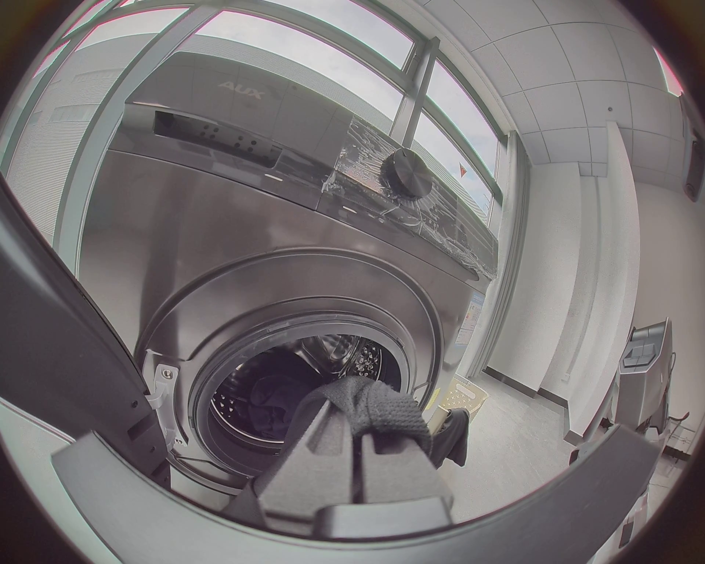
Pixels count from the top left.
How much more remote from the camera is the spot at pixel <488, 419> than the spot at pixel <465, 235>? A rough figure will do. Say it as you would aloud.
Seventy-one centimetres.

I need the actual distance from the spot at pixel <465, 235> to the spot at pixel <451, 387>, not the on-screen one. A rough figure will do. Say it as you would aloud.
Eighty-seven centimetres.

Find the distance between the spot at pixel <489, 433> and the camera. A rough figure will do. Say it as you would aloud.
Eighty-two centimetres.

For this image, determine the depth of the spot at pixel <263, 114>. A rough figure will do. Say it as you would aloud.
Twelve centimetres.

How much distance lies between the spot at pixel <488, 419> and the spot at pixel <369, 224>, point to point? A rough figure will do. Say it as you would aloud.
One hundred sixty centimetres.

